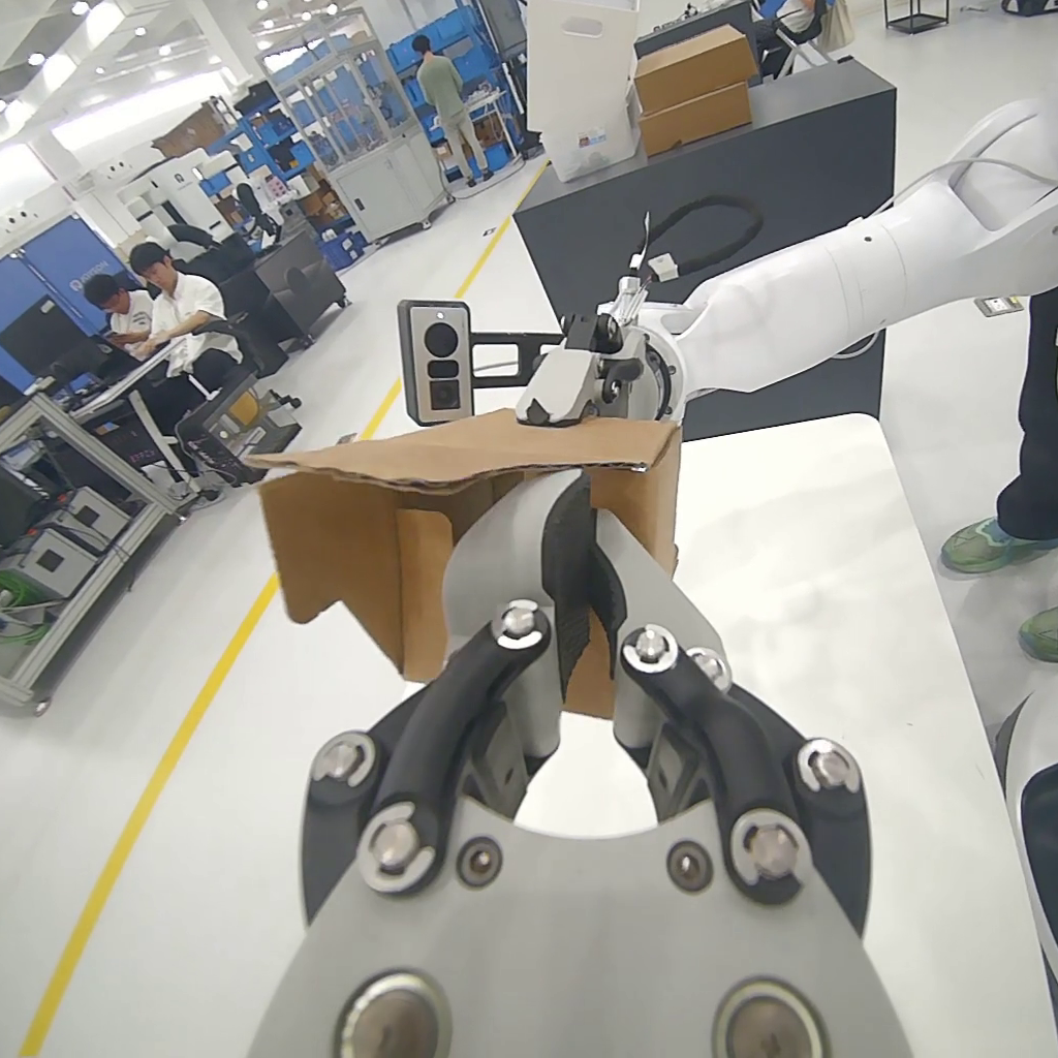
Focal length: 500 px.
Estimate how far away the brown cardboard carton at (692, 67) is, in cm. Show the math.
Physical size ≈ 21.4 cm
Endpoints: (635, 86), (752, 48)
Apparent size = √((752 - 635)² + (86 - 48)²) = 123 px
Depth = focal length · physical size / apparent size = 500 · 21.4 / 123 = 87.0 cm
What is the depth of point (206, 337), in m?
2.790
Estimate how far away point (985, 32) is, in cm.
364.7
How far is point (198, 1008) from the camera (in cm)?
106.2
